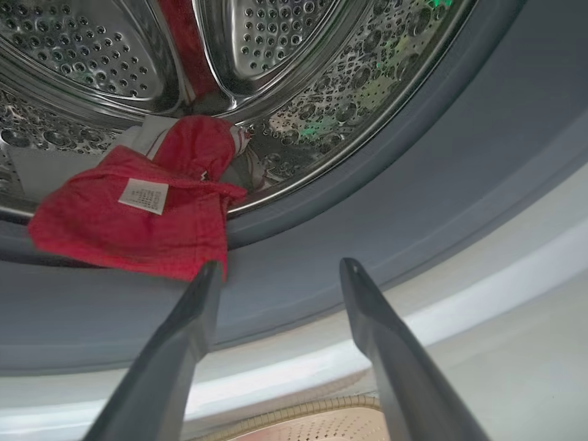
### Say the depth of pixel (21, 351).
4.2 inches.

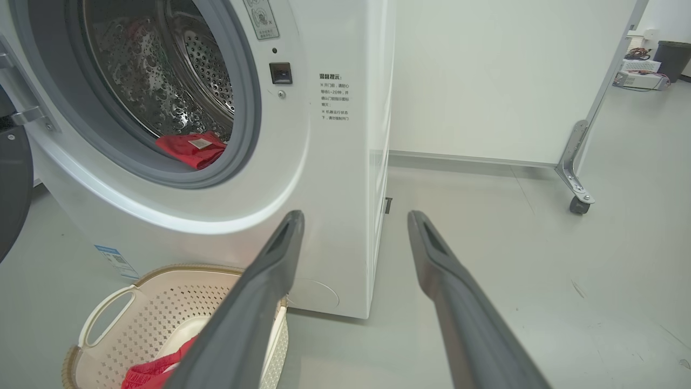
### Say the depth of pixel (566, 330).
18.5 inches.

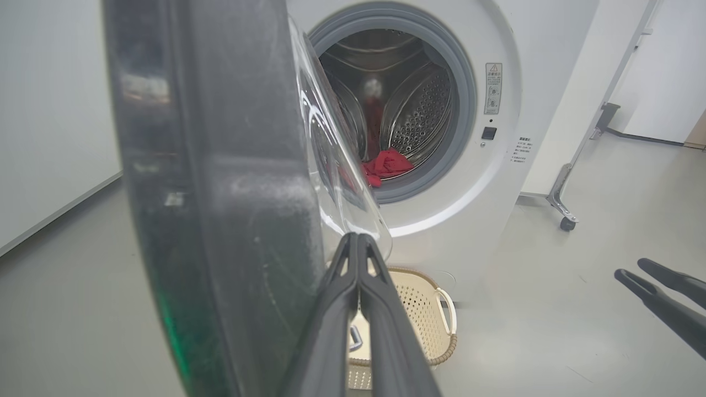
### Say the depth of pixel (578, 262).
33.6 inches.

